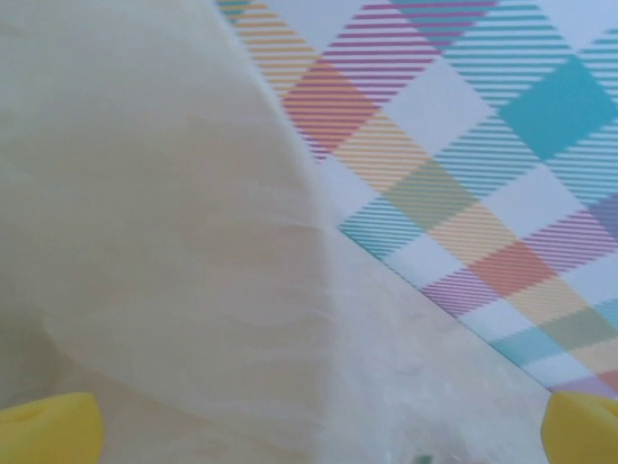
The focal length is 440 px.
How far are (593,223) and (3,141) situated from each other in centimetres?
59.3

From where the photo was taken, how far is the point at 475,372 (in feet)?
2.191

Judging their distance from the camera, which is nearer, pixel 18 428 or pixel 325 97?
pixel 18 428

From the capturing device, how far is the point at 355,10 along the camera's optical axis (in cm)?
43.5

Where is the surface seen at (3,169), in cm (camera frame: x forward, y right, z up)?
(21.6, -14.8, 3.0)

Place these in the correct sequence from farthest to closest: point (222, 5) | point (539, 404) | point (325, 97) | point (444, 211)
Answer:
point (539, 404) → point (444, 211) → point (325, 97) → point (222, 5)

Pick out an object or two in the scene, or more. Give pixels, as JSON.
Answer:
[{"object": "bin wall", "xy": [133, 202]}]

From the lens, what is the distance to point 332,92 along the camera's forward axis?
501 mm

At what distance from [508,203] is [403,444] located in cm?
32.1

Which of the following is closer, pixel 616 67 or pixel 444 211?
pixel 616 67

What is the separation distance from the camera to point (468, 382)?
0.647 m

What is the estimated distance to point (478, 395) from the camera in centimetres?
64.7

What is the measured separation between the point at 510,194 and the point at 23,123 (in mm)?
502

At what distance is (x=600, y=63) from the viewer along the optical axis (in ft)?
1.354

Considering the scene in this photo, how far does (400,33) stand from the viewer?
1.440ft

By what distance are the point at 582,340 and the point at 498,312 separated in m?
0.147

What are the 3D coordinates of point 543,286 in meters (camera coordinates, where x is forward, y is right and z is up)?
(0.629, 0.340, -0.079)

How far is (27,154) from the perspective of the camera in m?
0.212
